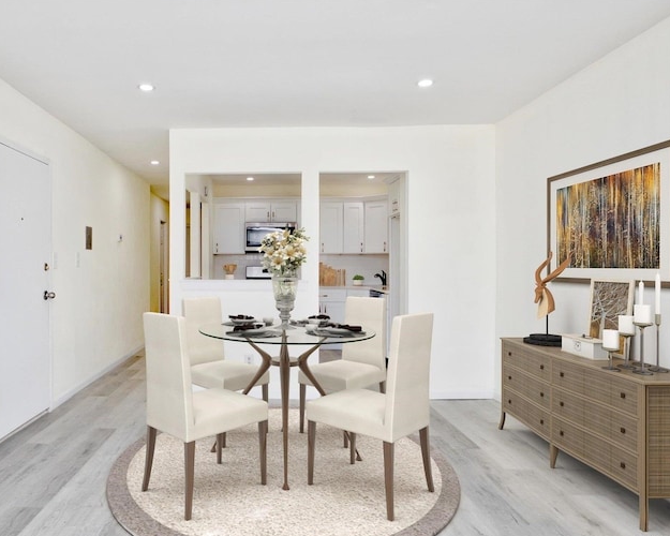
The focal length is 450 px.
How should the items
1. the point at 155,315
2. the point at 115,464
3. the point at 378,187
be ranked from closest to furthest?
the point at 155,315 → the point at 115,464 → the point at 378,187

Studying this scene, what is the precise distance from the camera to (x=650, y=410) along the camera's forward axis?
2.03 metres

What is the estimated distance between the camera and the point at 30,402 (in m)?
3.37

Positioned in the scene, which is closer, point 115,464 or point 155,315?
point 155,315

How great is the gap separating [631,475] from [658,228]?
1268 mm

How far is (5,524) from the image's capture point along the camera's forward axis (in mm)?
2033

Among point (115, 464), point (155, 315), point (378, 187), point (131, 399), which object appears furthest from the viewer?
point (378, 187)

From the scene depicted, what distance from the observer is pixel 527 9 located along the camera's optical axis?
2.25 meters

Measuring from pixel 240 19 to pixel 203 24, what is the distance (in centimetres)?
21

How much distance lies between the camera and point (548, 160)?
3401 millimetres

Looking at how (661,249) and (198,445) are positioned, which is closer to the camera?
(661,249)

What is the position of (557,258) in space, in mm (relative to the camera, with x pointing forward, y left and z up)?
(3276, -1633, 67)

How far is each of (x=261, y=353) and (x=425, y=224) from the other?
210cm

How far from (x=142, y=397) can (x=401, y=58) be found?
3.58 metres

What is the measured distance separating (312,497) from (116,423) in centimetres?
189

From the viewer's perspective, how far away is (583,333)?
293cm

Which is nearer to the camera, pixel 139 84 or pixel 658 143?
pixel 658 143

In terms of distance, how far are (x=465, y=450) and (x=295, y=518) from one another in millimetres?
1334

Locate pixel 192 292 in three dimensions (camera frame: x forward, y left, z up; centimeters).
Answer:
(412, 132, -22)

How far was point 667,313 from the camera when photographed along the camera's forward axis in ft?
7.74

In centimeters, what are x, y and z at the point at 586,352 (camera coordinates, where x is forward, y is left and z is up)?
(258, -145, -48)

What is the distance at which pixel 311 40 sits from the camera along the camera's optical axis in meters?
2.54

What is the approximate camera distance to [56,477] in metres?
2.50
